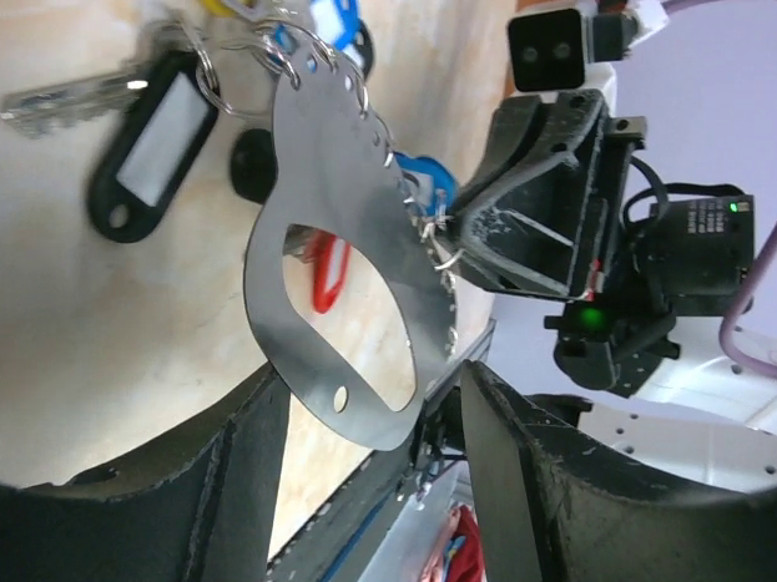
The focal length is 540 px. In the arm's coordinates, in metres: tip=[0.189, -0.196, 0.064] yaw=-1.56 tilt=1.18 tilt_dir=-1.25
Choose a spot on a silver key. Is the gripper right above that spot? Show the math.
Silver key: at (48, 109)
Going straight down, the gripper lands at: (332, 357)
Error right in the picture ≈ -0.033 m
Error up in the picture ≈ 0.072 m
Picture right, in the arm's axes = (cos(yaw), sin(yaw)) = (cos(-1.56), sin(-1.56)) = (0.011, -1.000)
Picture up, in the arm's axes = (-sin(yaw), cos(yaw)) = (1.000, 0.011)
Move = error right × picture right + error up × picture up = -0.033 × (0.011, -1.000) + 0.072 × (1.000, 0.011) = (0.072, 0.034) m
Target = tip + move = (0.189, -0.196) + (0.072, 0.034) = (0.261, -0.162) m
Distance to move = √(0.072² + 0.034²) = 0.080 m
Lined up (within 0.02 m)? 0.080 ≥ 0.02, so no
